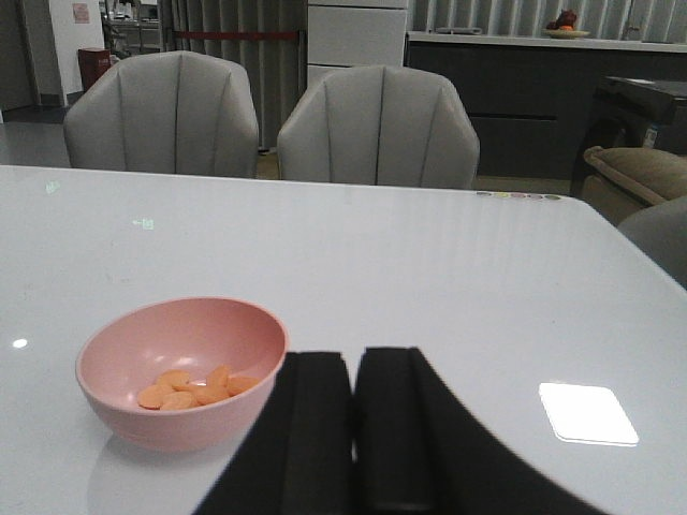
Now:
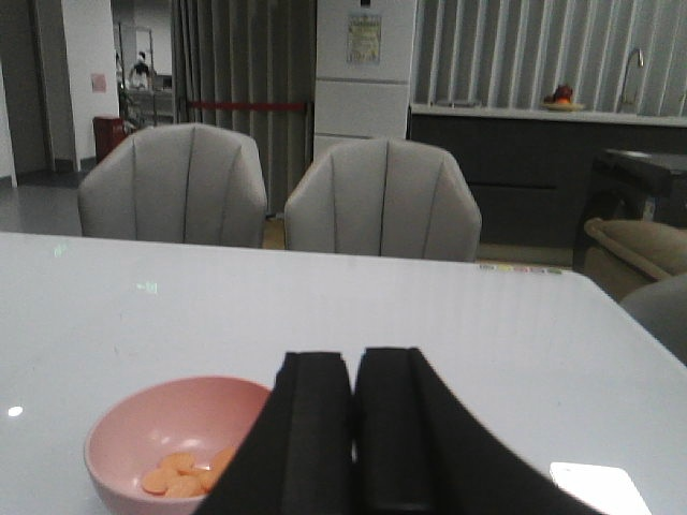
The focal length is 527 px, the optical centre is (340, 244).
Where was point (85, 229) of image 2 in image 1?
[73, 162]
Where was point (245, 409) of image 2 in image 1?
[239, 328]
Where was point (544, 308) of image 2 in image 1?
[541, 233]
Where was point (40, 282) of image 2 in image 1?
[28, 212]
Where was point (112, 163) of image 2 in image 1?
[97, 94]
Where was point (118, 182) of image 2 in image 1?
[104, 113]
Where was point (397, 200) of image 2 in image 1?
[394, 129]
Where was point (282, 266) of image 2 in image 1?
[276, 195]
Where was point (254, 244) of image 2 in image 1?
[248, 173]
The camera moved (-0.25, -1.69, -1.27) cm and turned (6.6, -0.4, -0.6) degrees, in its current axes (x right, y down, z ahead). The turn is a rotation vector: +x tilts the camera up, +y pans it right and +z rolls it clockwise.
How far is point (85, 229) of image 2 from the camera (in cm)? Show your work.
In image 1: (73, 162)
Lens distortion: small
With the camera's turn undone = (73, 162) rotated by (-6.6, 0.4, 0.6) degrees = (81, 221)
Shift in y = 221 - 229 = -8 px, too small to triangulate
Estimated depth: about 130.6 cm
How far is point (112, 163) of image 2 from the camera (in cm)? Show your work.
In image 1: (97, 94)
Lens distortion: small
With the camera's turn undone = (97, 94) rotated by (-6.6, 0.4, 0.6) degrees = (109, 156)
Shift in y = 156 - 163 = -7 px, too small to triangulate
Estimated depth: about 132.7 cm
